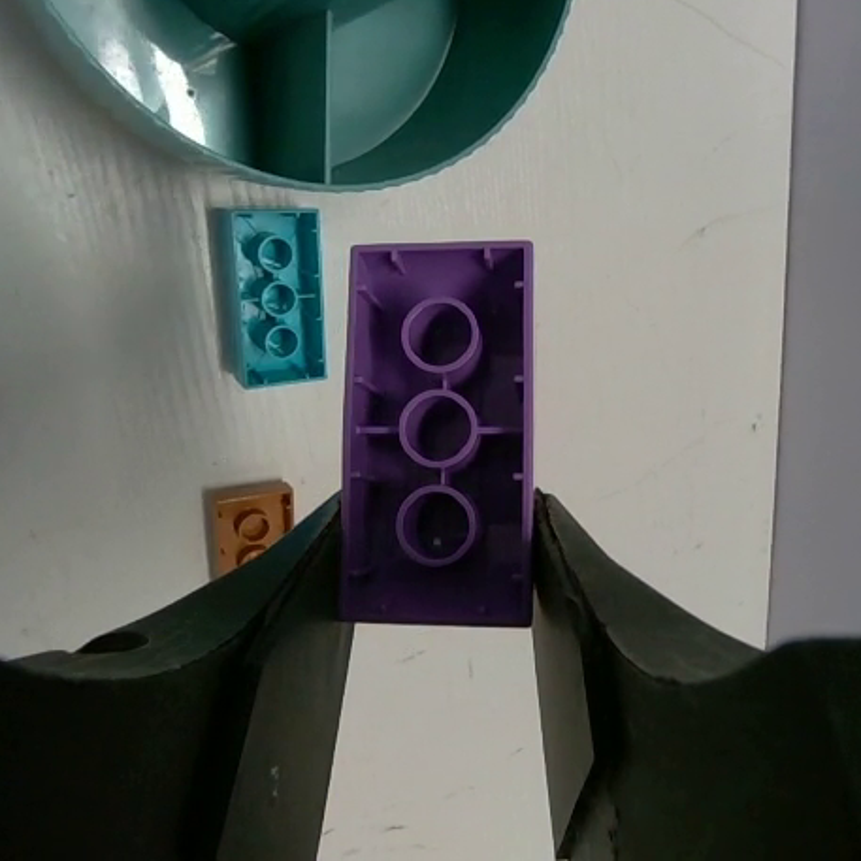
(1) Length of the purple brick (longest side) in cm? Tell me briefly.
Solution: 6.3 centimetres.
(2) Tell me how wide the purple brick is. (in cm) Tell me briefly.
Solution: Probably around 3.0 centimetres.
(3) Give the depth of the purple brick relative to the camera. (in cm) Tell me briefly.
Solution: About 12.2 centimetres.
